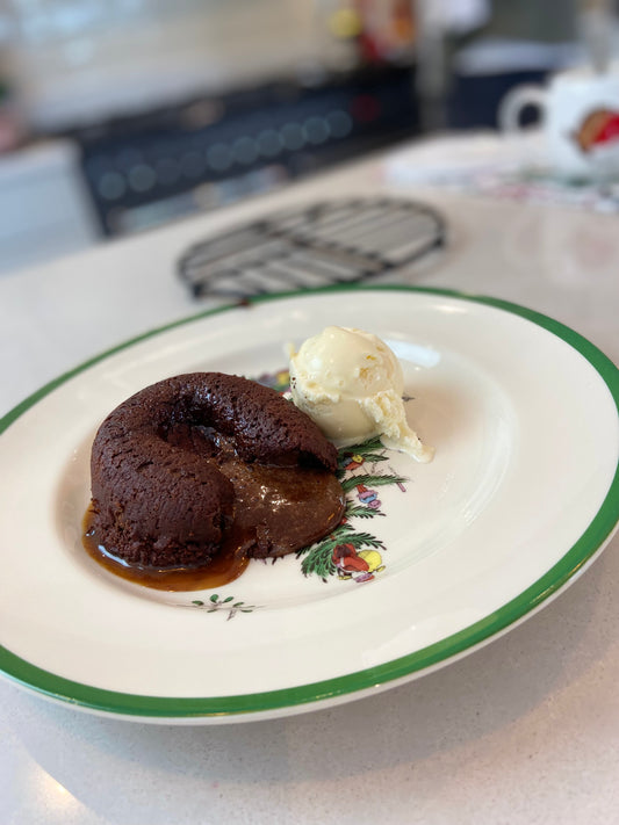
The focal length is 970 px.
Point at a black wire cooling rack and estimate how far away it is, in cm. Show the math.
Location: (312, 248)
Edges: (178, 272), (443, 223)
Size in pixels = sqrt((443 - 178)**2 + (272 - 223)**2) = 269 px
Actual size ~ 14.3 cm
Distance from the camera = focal length * actual size / size in pixels = 970 * 14.3 / 269 = 51.6 cm
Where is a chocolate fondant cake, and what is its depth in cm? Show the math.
Location: (209, 472)
Edges: (91, 475), (335, 468)
Size in pixels = sqrt((335 - 91)**2 + (475 - 468)**2) = 244 px
Actual size ~ 8.1 cm
Distance from the camera = focal length * actual size / size in pixels = 970 * 8.1 / 244 = 32.2 cm
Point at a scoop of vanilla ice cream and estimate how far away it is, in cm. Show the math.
Location: (353, 390)
Edges: (304, 341), (426, 461)
Size in pixels = sqrt((426 - 304)**2 + (461 - 341)**2) = 171 px
Actual size ~ 6.1 cm
Distance from the camera = focal length * actual size / size in pixels = 970 * 6.1 / 171 = 34.6 cm
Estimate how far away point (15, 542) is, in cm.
31.2
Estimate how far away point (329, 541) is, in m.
0.310
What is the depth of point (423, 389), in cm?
37.2
